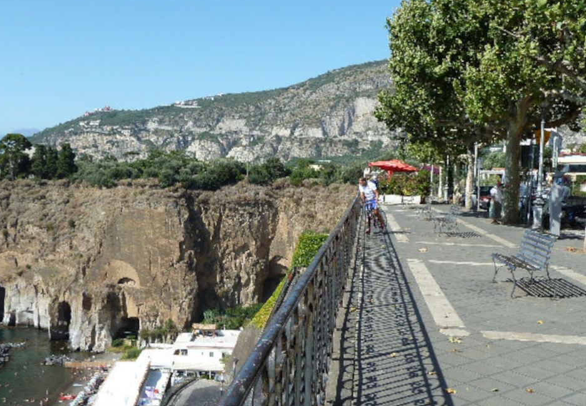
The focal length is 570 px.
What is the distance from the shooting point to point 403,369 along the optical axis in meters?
5.39

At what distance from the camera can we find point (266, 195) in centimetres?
5156

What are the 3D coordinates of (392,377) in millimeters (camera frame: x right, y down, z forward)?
(902, 1587, 5138)

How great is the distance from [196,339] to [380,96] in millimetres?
21637

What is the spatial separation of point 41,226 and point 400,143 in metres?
35.3

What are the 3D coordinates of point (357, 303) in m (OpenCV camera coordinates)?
(0.92, 1.44, 8.11)

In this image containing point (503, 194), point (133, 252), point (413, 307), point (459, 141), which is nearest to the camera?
point (413, 307)

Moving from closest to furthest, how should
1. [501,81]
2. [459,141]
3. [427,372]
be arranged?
1. [427,372]
2. [501,81]
3. [459,141]

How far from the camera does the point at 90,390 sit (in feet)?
113

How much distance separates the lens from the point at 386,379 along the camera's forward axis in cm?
507

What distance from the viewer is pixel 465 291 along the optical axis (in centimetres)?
922

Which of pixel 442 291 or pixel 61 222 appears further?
pixel 61 222

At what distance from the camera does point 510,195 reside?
70.7 ft

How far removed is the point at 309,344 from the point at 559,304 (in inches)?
235

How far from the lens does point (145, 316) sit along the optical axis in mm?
46988

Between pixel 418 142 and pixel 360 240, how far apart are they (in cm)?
1580

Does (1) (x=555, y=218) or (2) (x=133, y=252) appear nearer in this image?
(1) (x=555, y=218)

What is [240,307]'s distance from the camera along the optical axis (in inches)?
1988

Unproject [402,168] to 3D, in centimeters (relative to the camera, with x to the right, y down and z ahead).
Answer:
(647, -200, 3417)

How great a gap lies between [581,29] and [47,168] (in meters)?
57.1

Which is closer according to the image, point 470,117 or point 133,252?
point 470,117

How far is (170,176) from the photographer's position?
50892 millimetres

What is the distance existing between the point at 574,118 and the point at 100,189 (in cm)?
4195
